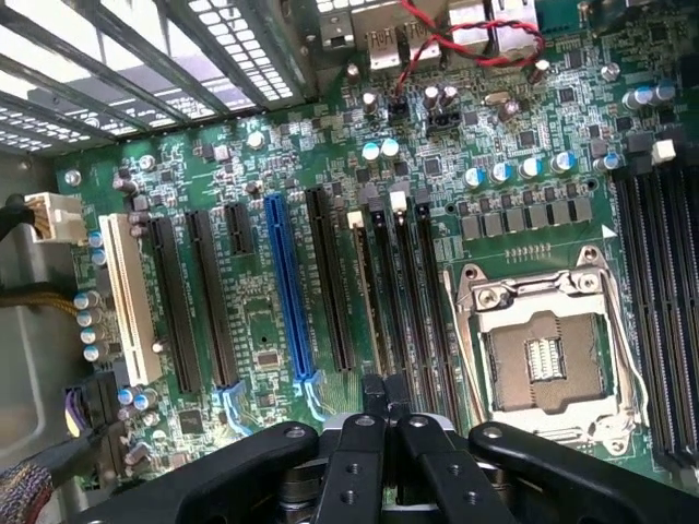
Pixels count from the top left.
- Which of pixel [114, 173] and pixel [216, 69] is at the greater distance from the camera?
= pixel [114, 173]
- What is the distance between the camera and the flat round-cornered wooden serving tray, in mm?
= not found
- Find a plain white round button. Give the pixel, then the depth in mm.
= not found
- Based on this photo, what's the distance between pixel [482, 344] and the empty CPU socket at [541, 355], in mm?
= 30
